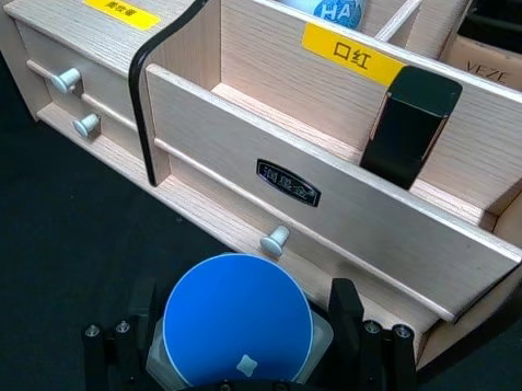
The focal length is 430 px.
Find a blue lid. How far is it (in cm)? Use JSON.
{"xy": [238, 319], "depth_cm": 15.5}
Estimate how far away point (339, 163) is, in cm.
15.6
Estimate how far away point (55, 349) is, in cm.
19.8
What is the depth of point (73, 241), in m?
0.235
